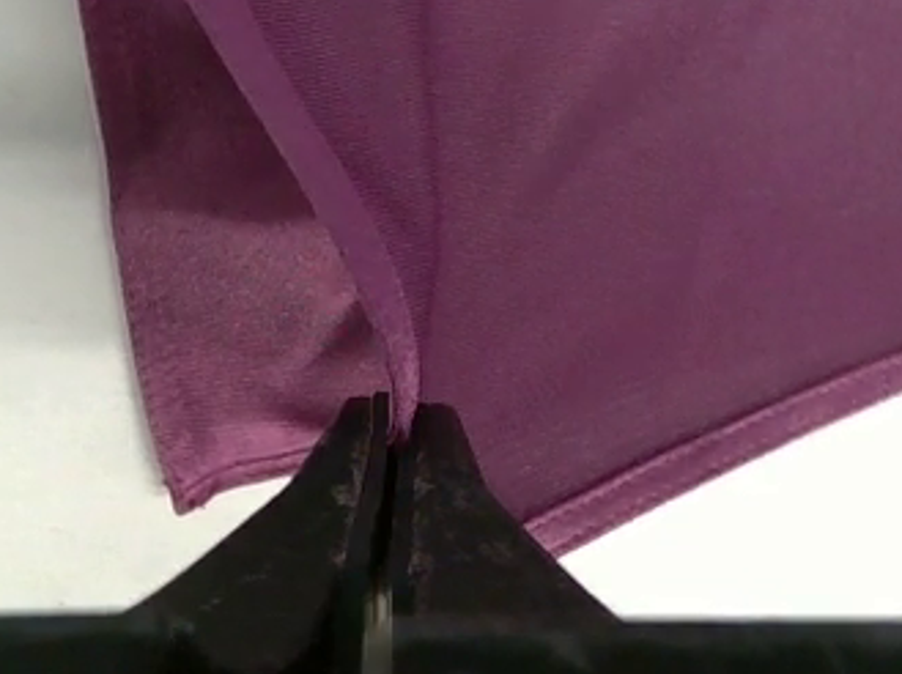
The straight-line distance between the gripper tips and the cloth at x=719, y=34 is 3.8 in.
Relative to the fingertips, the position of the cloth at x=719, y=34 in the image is higher.
